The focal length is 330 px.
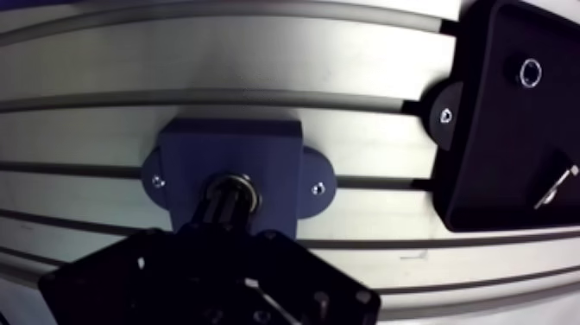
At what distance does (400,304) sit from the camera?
257 mm

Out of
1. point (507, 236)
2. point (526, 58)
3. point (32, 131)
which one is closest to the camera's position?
point (526, 58)

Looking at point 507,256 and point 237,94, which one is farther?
point 507,256

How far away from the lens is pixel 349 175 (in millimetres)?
199

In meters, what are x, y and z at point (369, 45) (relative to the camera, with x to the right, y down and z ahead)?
(0.044, -0.067, 0.163)

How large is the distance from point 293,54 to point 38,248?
278 mm

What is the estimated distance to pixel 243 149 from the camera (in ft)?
0.554

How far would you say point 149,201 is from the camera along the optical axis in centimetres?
21.0

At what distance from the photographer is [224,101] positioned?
0.603 ft

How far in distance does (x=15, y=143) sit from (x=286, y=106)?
0.683 feet

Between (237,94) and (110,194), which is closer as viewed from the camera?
(237,94)

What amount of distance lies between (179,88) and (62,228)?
0.165 meters

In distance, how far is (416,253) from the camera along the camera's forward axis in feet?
0.750

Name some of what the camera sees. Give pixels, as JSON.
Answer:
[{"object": "small ring", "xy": [528, 72]}]

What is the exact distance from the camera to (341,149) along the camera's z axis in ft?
0.627

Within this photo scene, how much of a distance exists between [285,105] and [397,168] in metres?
0.079

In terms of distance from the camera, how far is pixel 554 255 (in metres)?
0.238

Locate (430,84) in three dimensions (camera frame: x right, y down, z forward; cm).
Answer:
(8.2, -5.0, 17.1)
